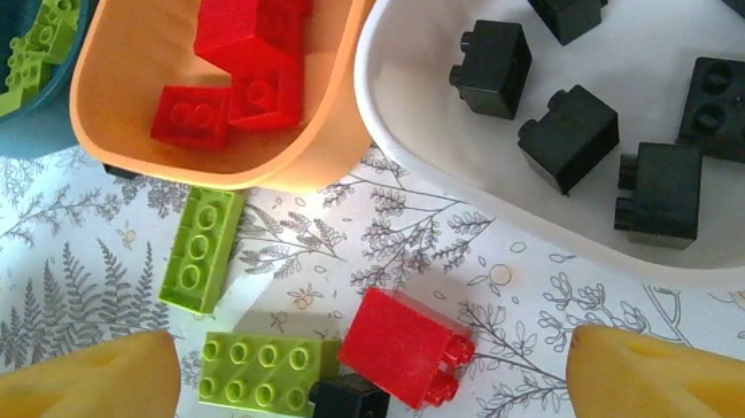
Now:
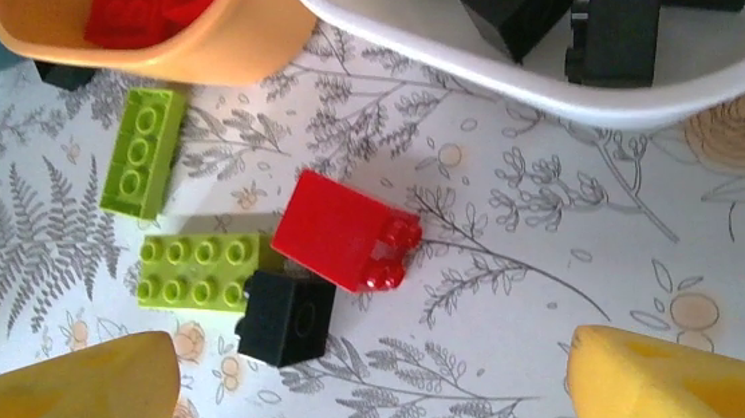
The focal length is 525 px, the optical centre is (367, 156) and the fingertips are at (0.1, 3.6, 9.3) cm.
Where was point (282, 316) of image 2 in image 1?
out of view
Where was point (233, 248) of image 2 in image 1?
[297, 353]
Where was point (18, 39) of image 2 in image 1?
[96, 145]
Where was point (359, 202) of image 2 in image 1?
[424, 324]
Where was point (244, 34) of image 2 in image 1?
[316, 160]
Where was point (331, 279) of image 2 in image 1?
[397, 396]
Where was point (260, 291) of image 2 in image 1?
[327, 401]
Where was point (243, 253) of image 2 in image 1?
[306, 360]
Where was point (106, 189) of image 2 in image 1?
[165, 281]
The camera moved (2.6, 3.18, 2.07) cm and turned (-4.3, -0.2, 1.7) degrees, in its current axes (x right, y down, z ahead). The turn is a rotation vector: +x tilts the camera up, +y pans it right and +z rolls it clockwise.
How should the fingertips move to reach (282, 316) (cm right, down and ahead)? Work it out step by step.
In image 1: out of view, so can't triangulate
Depth by eye ≈ 18.5 cm
Right of the camera = (x − centre x) × depth ÷ focal length = (282 − 367) × 18.5 ÷ 525 = -3.0 cm
Down from the camera = (y − centre y) × depth ÷ focal length = (316 − 156) × 18.5 ÷ 525 = 5.6 cm
Offset = (right, down, depth) − fingertips = (-3.0, 5.6, 18.5) − (0.1, 3.6, 9.3) = (-3.1, 2.0, 9.2) cm
Is that point where the fingertips would close? no
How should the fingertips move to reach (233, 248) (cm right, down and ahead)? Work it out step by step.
In image 1: (297, 353)
Lens distortion: small
With the camera's turn undone = (297, 353) rotated by (4.3, 0.2, -1.7) degrees = (306, 311)
Shift in x = 306 − 233 = 73 px
Pixels from centre = 306 − 367 = -61 px
Depth = (focal length × move right − pixels from centre × move ahead) ÷ shift = (525 × 2.6 − (-61) × 2.07) ÷ 73 = (1365 − (-126.27)) ÷ 73 = 1491.27 ÷ 73 = 20.4 cm
Right of the camera = (x − centre x) × depth ÷ focal length = (233 − 367) × 20.4 ÷ 525 = -5.2 cm
Down from the camera = (y − centre y) × depth ÷ focal length = (248 − 156) × 20.4 ÷ 525 = 3.6 cm
Offset = (right, down, depth) − fingertips = (-5.2, 3.6, 20.4) − (0.1, 3.6, 9.3) = (-5.3, 0.0, 11.1) cm
Is that point where the fingertips would close? no
